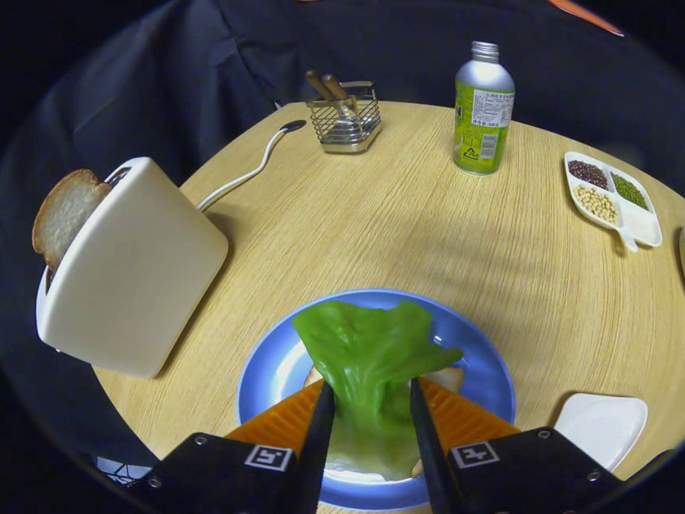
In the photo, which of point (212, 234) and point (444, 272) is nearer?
point (444, 272)

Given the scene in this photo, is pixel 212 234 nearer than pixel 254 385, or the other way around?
pixel 254 385

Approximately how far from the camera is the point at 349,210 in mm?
308

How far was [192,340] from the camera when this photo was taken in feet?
0.837

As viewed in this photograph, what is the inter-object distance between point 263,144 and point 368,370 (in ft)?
1.651

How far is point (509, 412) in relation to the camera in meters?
0.122

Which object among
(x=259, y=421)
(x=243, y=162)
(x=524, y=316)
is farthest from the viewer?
(x=243, y=162)

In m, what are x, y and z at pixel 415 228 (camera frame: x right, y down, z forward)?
(0.075, -0.034, 0.270)

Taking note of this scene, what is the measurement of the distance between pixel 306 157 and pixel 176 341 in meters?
0.352

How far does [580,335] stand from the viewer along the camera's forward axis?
157 mm

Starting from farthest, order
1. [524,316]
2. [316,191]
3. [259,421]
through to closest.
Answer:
1. [316,191]
2. [524,316]
3. [259,421]

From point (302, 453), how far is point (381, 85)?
2.645 feet

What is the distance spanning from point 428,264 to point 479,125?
184 mm

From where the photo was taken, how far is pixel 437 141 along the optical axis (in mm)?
353

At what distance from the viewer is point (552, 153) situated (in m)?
0.290

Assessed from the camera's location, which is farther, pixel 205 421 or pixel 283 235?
pixel 283 235

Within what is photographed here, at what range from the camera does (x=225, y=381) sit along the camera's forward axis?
220mm

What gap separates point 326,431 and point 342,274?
0.585ft

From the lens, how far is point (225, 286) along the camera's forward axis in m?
0.287

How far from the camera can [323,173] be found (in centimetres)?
36.2

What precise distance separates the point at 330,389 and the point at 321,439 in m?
0.048

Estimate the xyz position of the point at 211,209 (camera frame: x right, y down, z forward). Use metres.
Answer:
(-0.210, -0.088, 0.387)

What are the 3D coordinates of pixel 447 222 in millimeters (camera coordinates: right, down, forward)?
(109, -43, 264)
